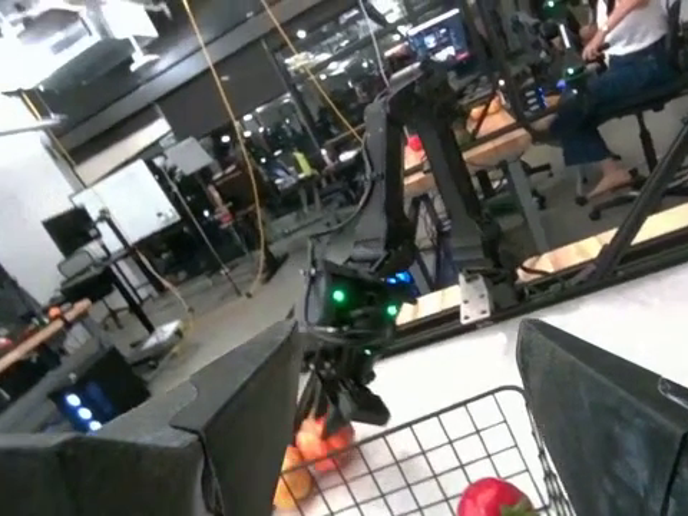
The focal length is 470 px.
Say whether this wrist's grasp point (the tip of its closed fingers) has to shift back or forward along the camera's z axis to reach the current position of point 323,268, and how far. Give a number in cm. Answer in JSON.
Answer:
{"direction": "forward", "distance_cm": 41.1}

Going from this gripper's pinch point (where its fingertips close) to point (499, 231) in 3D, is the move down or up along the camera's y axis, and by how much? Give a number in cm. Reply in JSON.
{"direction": "up", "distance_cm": 6.1}

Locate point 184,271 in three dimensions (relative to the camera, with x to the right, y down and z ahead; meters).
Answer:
(-1.625, 0.140, 4.814)

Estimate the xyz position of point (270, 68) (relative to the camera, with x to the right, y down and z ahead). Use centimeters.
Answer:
(-66.0, -171.0, 422.2)

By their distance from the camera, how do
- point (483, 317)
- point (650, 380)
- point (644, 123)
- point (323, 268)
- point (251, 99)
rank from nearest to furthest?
point (650, 380) → point (323, 268) → point (483, 317) → point (644, 123) → point (251, 99)

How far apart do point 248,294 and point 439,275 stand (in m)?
2.536

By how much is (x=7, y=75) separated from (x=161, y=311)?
2.385 m

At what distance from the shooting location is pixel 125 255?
405.7cm

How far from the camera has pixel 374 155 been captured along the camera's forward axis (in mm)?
603

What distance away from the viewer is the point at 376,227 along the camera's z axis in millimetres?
575

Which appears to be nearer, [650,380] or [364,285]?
[650,380]

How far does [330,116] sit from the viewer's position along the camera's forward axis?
4.276 meters

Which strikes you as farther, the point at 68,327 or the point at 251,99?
the point at 251,99

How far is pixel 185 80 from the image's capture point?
437.7cm

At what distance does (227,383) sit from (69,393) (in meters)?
3.410

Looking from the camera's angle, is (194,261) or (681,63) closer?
(681,63)

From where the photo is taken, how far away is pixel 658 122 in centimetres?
257.4

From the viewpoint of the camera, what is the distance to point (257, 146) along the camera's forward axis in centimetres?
439.0

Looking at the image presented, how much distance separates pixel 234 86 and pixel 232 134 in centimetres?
42.5

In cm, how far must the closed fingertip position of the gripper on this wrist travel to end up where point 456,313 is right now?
71.9

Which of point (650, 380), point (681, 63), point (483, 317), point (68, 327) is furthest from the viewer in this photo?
point (68, 327)

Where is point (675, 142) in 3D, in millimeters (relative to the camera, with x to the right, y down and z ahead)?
(444, -155, 597)

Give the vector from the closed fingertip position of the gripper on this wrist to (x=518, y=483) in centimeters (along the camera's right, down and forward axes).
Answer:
(16.3, 21.2, 35.5)

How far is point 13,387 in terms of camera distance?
9.668 ft

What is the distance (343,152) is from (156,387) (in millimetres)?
2358

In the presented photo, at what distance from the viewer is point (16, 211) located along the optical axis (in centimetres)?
432.4

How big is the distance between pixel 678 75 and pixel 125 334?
463.5cm
